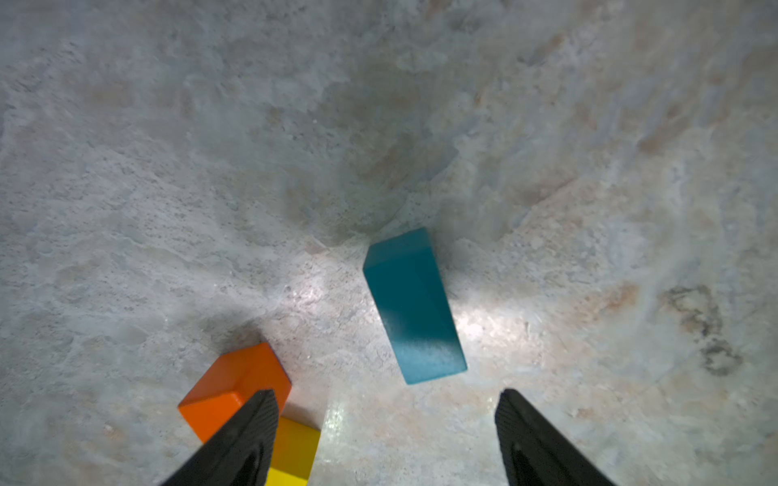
Relative to my fingers, the orange cube at <236, 386> is on my left.
Relative to my fingers, the yellow cube at <294, 450> is on my left.
Relative to my fingers, the teal block at <415, 306> is on my right.
Along the tool axis, the teal block at <415, 306> sits beyond the tool tip by 1.4 cm.
To aim directly at the yellow cube at <294, 450>, the end effector must shift, in its own camera frame, down.
Looking through the wrist camera, the vertical separation between the gripper's forward line and the teal block at <415, 306> is 2.8 cm up.
